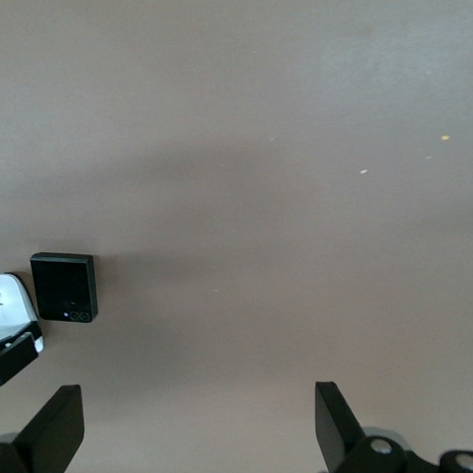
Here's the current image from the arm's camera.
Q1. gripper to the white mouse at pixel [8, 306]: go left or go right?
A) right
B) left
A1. B) left

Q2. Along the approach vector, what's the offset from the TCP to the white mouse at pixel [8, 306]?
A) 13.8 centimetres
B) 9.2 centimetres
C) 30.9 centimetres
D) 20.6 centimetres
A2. C) 30.9 centimetres

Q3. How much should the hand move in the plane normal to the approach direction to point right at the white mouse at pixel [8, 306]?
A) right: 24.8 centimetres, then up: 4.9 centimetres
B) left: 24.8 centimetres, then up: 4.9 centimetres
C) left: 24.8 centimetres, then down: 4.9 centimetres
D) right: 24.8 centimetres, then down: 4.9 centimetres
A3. C) left: 24.8 centimetres, then down: 4.9 centimetres

